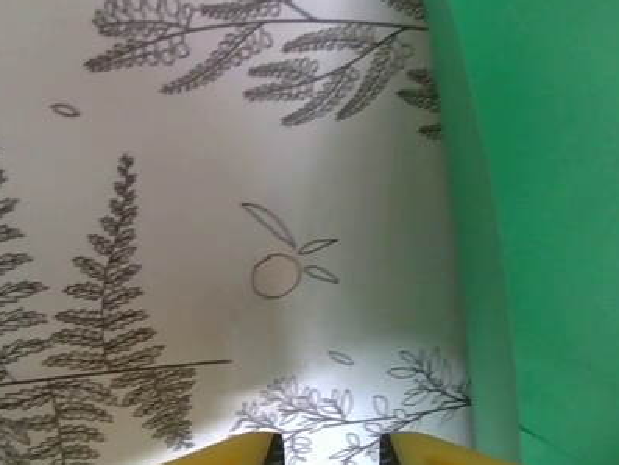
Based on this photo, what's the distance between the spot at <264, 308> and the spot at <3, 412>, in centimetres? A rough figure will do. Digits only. 4
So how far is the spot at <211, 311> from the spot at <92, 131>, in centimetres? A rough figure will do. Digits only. 3
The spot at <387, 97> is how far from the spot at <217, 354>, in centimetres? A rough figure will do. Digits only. 5
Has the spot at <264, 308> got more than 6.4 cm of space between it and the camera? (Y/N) Y.
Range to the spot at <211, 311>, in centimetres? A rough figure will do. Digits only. 10
